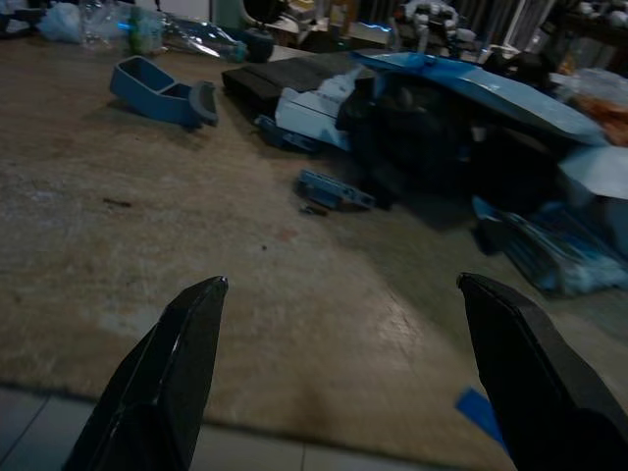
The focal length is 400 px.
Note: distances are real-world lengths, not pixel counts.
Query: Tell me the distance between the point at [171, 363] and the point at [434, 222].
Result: 0.265 m
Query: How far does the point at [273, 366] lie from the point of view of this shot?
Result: 0.182 m
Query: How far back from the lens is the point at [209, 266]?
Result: 0.228 m
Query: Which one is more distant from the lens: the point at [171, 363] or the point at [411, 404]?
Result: the point at [411, 404]
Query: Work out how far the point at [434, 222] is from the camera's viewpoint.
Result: 0.308 m
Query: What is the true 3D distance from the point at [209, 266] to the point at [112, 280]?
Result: 0.050 m
